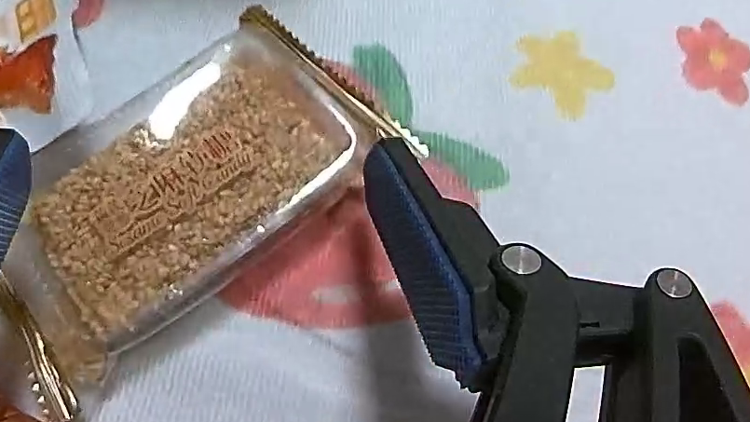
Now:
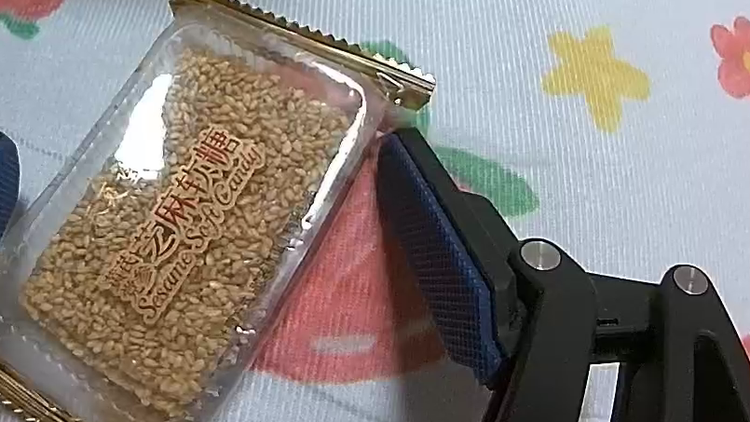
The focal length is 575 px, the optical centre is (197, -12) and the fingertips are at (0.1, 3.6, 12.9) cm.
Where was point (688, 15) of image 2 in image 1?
[654, 18]
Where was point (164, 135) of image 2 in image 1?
[187, 119]
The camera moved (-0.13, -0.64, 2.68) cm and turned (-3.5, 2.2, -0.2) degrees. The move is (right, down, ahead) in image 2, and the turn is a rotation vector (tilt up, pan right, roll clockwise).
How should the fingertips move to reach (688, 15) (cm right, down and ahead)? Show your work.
Match in image 1: (654, 18)
Lens distortion: too large to triangulate
Estimated depth ≈ 12.5 cm
Right of the camera ≈ 14.7 cm
Down from the camera ≈ 0.8 cm
Offset = (right, down, depth) - fingertips = (14.7, 0.8, 12.5) - (0.1, 3.6, 12.9) = (14.6, -2.8, -0.4) cm
Would the fingertips close on that exact spot? no
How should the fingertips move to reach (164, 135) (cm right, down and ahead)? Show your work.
Match in image 1: (187, 119)
Lens distortion: small
With the camera's turn undone = (187, 119) rotated by (3.5, -2.2, 0.2) degrees = (165, 83)
Shift in y = 83 - 135 = -52 px
Pixels from centre = 83 - (-12) = 95 px
Depth = (focal length · move down - pixels from centre · move ahead) / shift = (575 · (-0.64) - 95 · 2.68) / (-52) = (-368 - 254.6) / (-52) = -622.6 / (-52) = 12.0 cm
Right of the camera = (x - centre x) · depth / focal length = (164 - 197) · 12.0 / 575 = -0.7 cm
Down from the camera = (y - centre y) · depth / focal length = (135 - (-12)) · 12.0 / 575 = 3.1 cm
Offset = (right, down, depth) - fingertips = (-0.7, 3.1, 12.0) - (0.1, 3.6, 12.9) = (-0.8, -0.5, -0.9) cm
Would the fingertips close on that exact spot? yes
